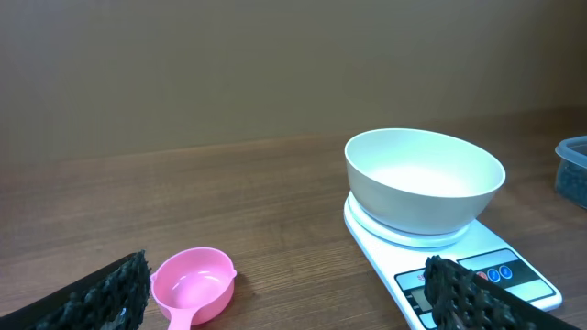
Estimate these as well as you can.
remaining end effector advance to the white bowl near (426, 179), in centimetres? 27.8 centimetres
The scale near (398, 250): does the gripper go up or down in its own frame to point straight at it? down
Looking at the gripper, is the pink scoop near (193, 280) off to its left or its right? left
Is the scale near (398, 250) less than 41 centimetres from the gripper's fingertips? yep
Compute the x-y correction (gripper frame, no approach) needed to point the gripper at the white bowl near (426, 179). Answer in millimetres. 177 millimetres right and 118 millimetres down
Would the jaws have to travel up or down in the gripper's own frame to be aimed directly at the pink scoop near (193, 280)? down
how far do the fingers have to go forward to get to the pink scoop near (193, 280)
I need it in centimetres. 14.8 centimetres
